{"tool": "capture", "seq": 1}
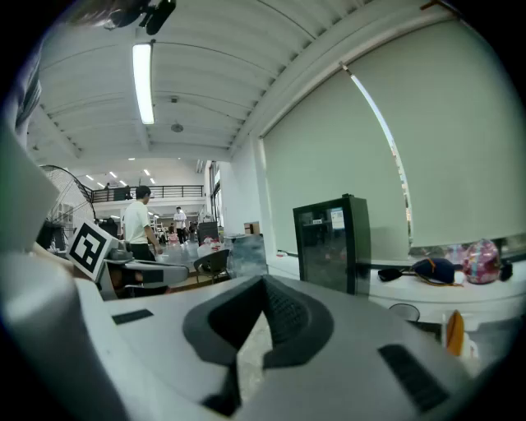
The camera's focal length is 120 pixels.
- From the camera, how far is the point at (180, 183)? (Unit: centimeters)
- 553 centimeters or so.
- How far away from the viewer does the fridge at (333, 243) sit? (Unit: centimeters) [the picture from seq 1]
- About 60 centimeters.
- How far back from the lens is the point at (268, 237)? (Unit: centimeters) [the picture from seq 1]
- It's 199 centimeters away.
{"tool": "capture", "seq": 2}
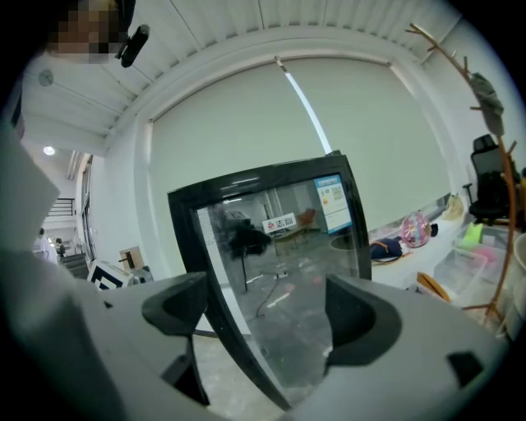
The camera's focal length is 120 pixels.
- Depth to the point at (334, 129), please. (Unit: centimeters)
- Depth: 81 centimeters.
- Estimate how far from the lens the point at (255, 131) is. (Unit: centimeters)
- I'd estimate 90 centimeters.
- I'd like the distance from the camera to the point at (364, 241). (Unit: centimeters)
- That's 24 centimeters.
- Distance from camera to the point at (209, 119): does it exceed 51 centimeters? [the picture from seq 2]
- yes
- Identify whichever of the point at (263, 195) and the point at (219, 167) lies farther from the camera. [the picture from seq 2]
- Farther: the point at (219, 167)
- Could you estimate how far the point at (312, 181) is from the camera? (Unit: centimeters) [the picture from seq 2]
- 23 centimeters, roughly.
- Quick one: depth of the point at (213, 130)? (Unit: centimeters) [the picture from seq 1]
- Close to 217 centimeters.
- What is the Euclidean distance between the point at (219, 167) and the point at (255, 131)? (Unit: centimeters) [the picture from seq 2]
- ~41 centimeters
